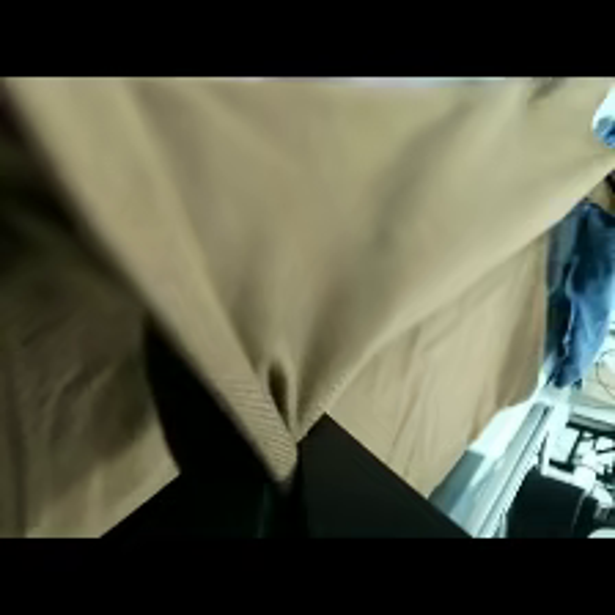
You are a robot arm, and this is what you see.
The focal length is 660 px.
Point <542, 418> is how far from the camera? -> Around 91.4cm
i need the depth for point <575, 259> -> Around 85.3cm
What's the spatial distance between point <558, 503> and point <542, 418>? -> Around 16.0cm
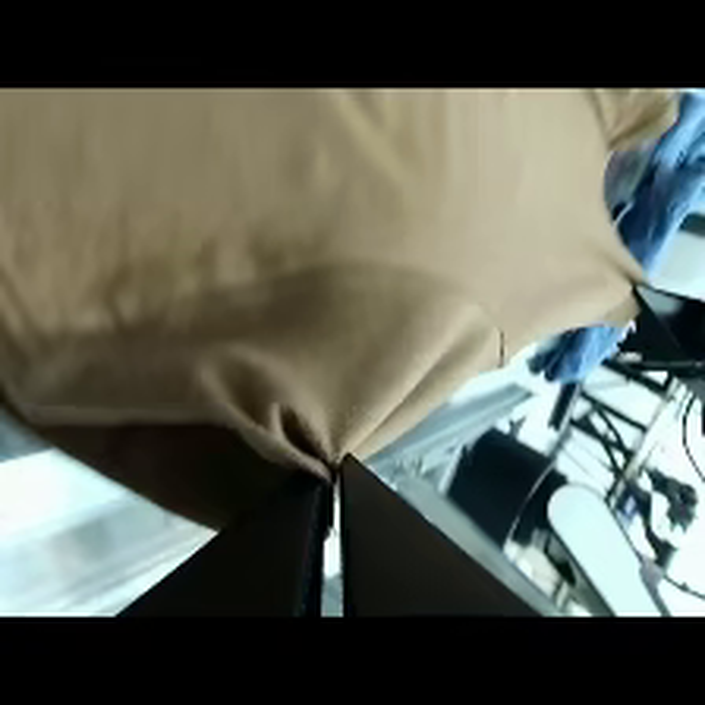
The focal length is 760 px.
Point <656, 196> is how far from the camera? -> Around 81.3cm
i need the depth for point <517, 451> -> Around 72.8cm
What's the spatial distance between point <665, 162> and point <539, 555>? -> Around 44.7cm
